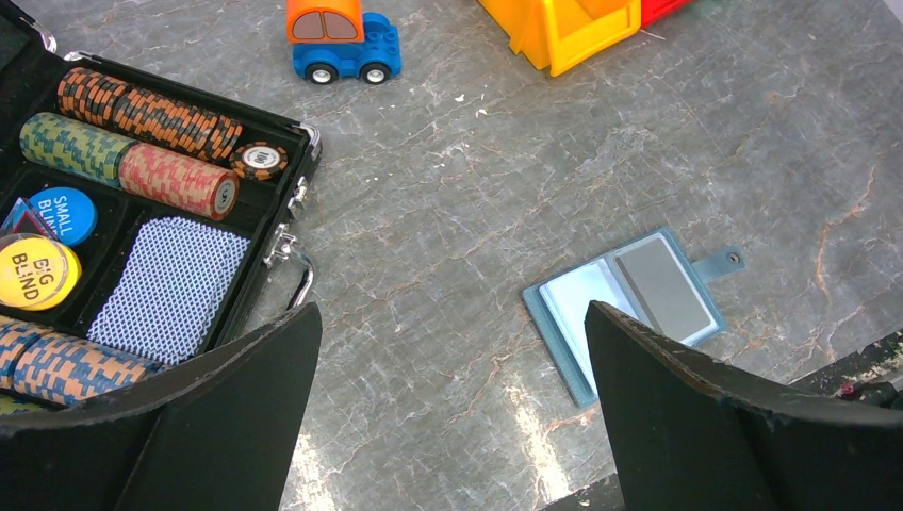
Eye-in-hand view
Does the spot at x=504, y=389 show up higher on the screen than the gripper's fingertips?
No.
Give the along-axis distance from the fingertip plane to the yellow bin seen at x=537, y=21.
About 35.2 cm.
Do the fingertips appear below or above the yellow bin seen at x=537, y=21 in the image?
Below.
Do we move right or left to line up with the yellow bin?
Right.
